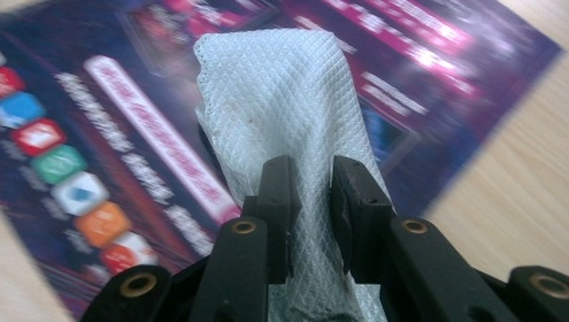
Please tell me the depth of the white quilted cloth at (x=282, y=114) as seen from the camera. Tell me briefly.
Around 0.096 meters.
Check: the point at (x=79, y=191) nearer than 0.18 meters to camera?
Yes
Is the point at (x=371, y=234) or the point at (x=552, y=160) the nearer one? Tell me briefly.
the point at (x=371, y=234)
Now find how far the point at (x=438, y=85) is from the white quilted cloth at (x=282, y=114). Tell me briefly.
It comes to 0.098 meters.
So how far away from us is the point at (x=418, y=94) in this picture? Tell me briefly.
0.144 meters, roughly.
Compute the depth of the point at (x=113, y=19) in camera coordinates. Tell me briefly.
Maybe 0.135 meters.
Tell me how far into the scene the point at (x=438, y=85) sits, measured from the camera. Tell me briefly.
It's about 0.148 meters away.
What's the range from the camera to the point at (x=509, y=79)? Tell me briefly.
I'd say 0.158 meters.
